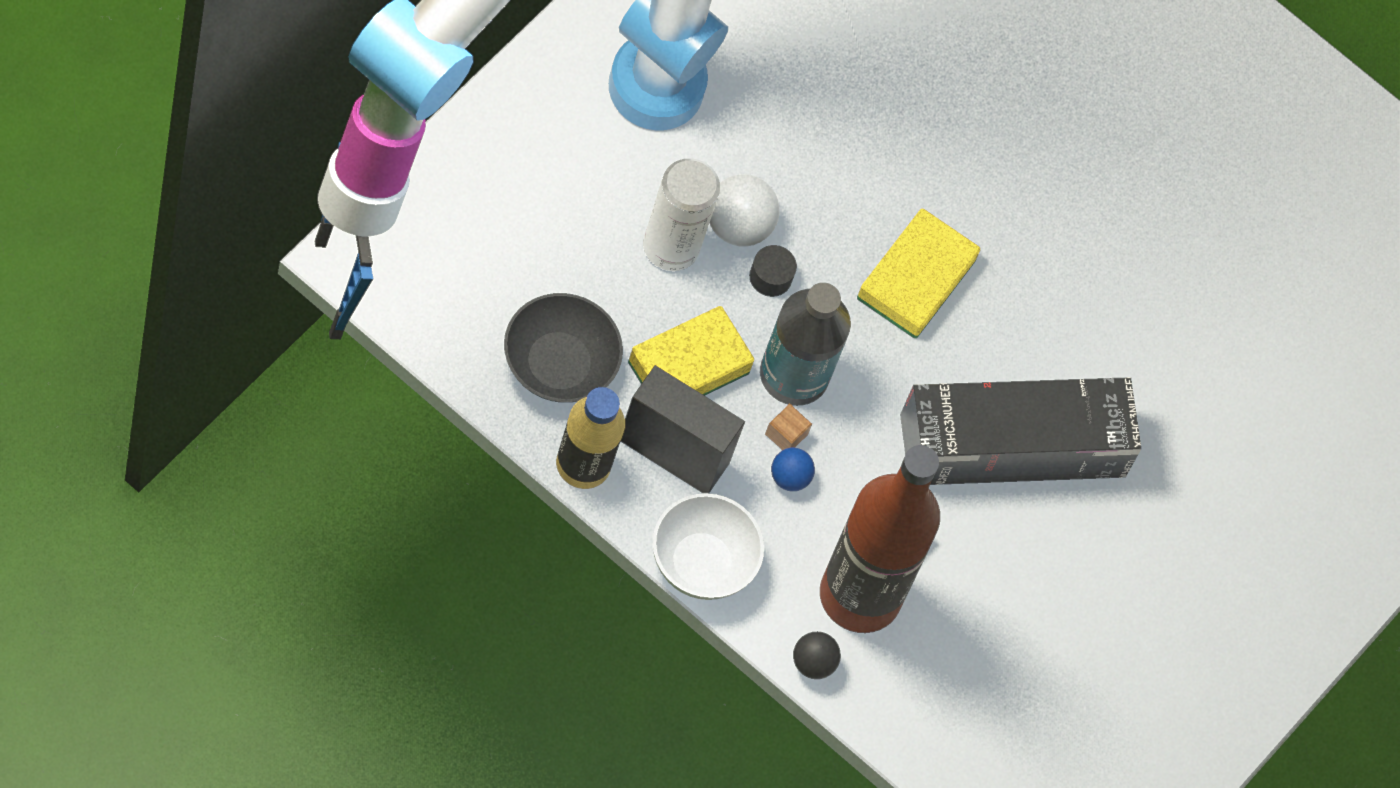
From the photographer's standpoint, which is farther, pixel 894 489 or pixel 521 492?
pixel 521 492

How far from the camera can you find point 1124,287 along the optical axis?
5.084m

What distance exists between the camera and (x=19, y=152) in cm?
576.3

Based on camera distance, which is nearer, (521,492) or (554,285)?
(554,285)

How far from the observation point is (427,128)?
5.046m

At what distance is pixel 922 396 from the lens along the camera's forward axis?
4.931m

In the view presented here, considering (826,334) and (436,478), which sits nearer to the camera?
(826,334)

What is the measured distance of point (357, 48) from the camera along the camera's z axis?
14.458 ft

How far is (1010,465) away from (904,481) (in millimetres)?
305

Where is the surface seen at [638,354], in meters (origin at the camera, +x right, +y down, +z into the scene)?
(-0.056, -0.036, 4.947)

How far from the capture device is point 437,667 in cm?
559.3

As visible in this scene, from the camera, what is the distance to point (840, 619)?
4889 mm

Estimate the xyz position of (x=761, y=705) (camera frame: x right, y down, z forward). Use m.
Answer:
(0.063, 0.321, 5.628)

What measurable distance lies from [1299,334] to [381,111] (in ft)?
3.471

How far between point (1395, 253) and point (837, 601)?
67.6 centimetres

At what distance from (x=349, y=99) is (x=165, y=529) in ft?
1.962

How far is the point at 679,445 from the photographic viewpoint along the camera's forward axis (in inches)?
192.22

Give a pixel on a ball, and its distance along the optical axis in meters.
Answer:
(745, 210), 4.988 meters
